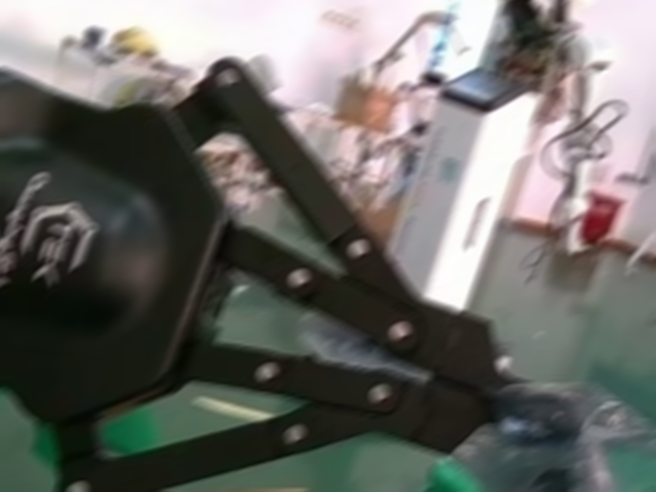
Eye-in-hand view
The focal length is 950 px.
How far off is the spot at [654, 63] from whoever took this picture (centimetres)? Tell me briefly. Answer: Around 866 centimeters.
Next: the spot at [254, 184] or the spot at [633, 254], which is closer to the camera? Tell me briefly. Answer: The spot at [254, 184], it seems.
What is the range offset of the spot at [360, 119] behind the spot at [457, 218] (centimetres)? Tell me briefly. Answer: Roughly 309 centimeters farther from the camera.
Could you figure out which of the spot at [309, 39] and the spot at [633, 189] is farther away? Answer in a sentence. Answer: The spot at [633, 189] is the more distant one.
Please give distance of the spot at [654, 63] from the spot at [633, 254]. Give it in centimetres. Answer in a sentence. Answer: It comes to 184 centimeters.
